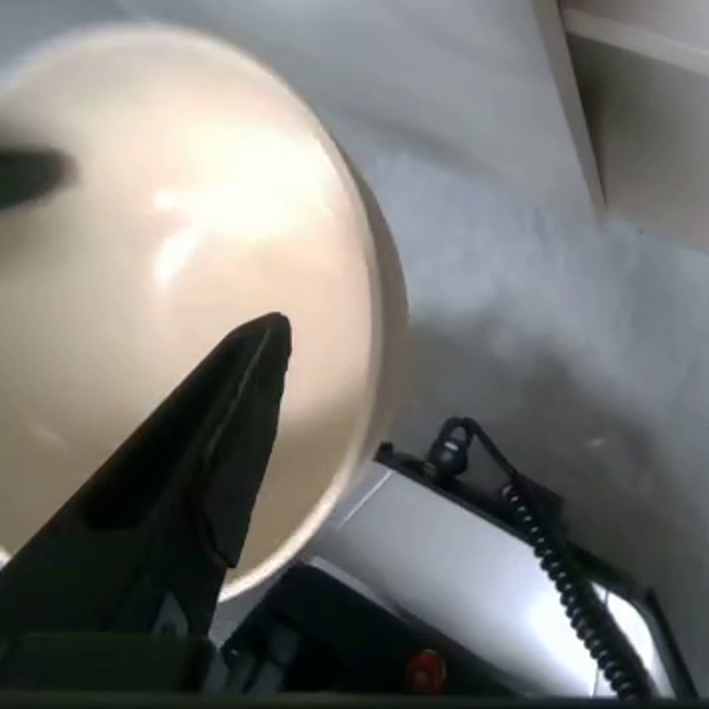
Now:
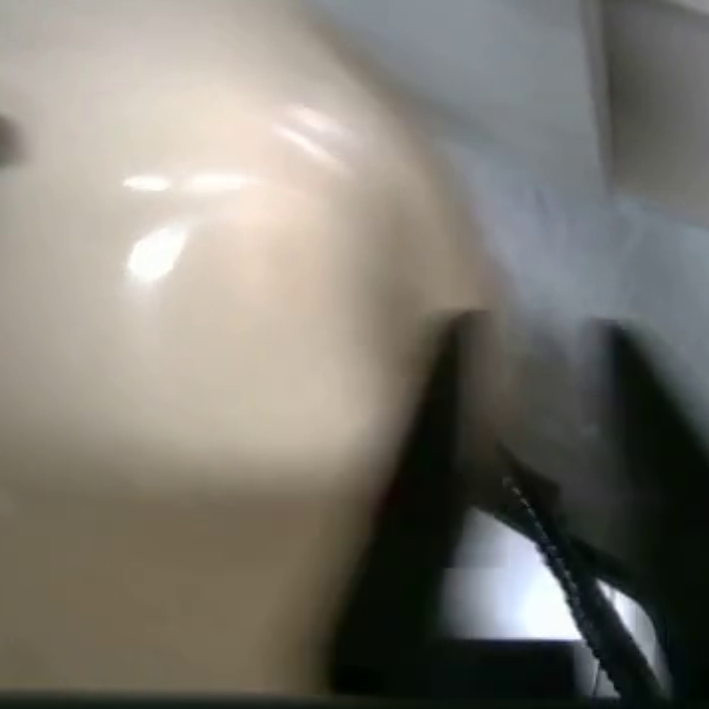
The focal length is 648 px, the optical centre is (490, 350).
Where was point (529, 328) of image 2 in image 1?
[533, 347]
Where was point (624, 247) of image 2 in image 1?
[622, 268]
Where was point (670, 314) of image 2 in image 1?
[667, 331]
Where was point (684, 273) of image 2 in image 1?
[680, 291]
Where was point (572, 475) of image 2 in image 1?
[578, 488]
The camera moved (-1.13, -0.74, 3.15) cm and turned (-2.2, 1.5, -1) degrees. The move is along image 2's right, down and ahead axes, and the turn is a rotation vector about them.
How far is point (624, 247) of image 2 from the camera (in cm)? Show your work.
Match in image 1: (622, 268)
Lens distortion: small
Corrected for the turn = (622, 268) rotated by (2.2, -1.5, 1) degrees = (607, 245)
Disparity in x = 607 - 624 = -17 px
Pixels from centre = 607 - 490 = 117 px
Depth = (focal length * move right - pixels from centre * move ahead) / disparity = (648 * (-1.13) - 117 * 3.15) / (-17) = (-732.24 - 368.55) / (-17) = -1100.79 / (-17) = 64.8 cm
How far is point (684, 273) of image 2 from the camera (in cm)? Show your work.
Match in image 1: (680, 291)
Lens distortion: small
Corrected for the turn = (680, 291) rotated by (2.2, -1.5, 1) degrees = (664, 270)
Disparity in x = 664 - 684 = -20 px
Pixels from centre = 664 - 490 = 174 px
Depth = (focal length * move right - pixels from centre * move ahead) / disparity = (648 * (-1.13) - 174 * 3.15) / (-20) = (-732.24 - 548.1) / (-20) = -1280.34 / (-20) = 64.0 cm
